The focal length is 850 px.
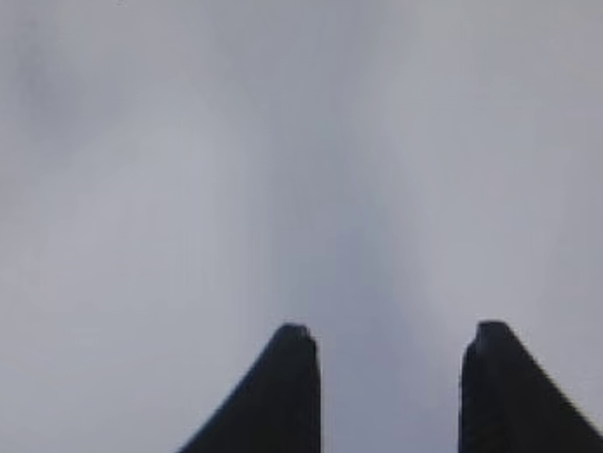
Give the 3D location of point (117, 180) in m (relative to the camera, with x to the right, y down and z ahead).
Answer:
(-0.066, -0.017, 0.321)

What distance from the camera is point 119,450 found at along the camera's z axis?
0.340m

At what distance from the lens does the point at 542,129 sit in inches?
11.93

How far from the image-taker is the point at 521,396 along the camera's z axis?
94mm

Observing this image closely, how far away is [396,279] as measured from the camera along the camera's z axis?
31.9cm

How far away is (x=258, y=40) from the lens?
30.7 centimetres

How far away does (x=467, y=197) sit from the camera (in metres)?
0.311

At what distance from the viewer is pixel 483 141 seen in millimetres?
306

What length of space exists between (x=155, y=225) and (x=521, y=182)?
0.136 m

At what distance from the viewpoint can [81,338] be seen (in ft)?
1.095

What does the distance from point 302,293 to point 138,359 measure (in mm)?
66

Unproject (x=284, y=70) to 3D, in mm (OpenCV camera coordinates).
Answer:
(-6, -56, 308)

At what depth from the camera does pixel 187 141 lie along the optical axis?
317mm

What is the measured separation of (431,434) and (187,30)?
6.92 inches

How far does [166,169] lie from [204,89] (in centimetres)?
3.3

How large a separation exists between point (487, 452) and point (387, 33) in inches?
8.90

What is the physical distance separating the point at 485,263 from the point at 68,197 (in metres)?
0.155

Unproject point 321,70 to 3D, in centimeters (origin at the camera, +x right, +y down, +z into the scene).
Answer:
(0.7, -5.6, 30.7)
